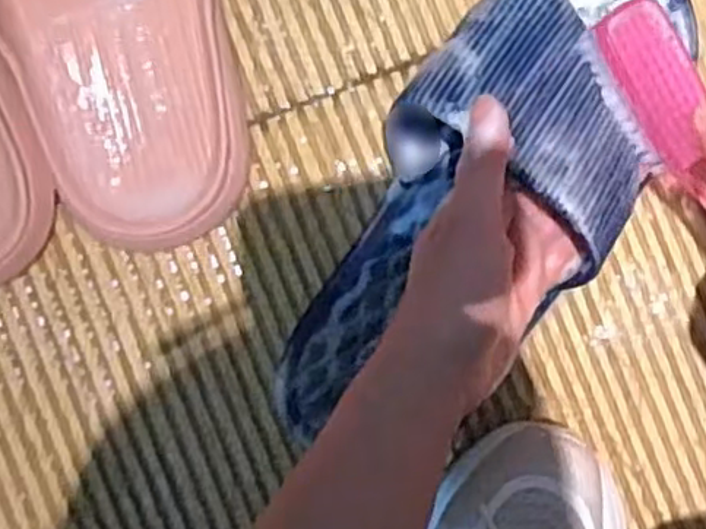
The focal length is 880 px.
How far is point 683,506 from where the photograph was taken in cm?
42.0

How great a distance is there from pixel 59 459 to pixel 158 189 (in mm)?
128

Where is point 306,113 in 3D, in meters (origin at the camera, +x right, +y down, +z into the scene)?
(-0.020, -0.072, 0.418)

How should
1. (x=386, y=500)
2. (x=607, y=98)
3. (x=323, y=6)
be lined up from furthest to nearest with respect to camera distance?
(x=323, y=6)
(x=607, y=98)
(x=386, y=500)

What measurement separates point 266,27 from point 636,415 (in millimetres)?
257

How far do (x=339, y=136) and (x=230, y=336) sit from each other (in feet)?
0.345

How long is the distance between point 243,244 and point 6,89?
120 millimetres

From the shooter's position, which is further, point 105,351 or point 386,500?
point 105,351

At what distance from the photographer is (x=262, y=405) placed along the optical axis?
43.0 cm

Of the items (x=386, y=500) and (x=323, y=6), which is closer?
(x=386, y=500)

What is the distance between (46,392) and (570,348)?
23.9 cm

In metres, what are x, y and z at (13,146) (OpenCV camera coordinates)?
(-0.143, -0.053, 0.409)

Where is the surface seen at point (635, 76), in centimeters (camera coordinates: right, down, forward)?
(12.2, -8.1, 36.1)

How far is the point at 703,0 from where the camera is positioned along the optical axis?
0.404 meters

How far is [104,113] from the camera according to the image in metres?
0.411

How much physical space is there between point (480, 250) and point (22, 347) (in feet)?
0.715

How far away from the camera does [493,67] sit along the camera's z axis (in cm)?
35.6

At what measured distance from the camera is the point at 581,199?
1.187 ft

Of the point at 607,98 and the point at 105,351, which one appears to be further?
the point at 105,351

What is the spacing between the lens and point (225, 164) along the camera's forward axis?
1.351 ft

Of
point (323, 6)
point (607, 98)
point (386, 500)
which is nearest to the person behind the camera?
point (386, 500)

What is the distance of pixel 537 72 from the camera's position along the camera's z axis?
0.362 m

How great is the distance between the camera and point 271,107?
419 mm
